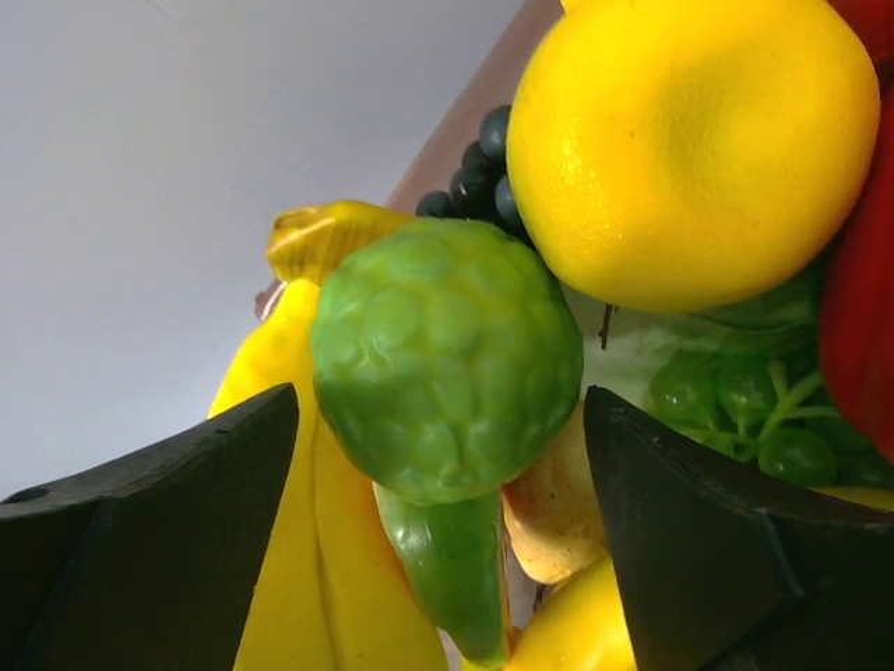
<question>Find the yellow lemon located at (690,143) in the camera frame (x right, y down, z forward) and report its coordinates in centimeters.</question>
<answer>[4.3, -3.5, 10.1]</answer>
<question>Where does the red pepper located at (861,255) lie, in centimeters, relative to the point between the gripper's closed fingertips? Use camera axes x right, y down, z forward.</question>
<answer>[8.7, -3.4, -3.9]</answer>
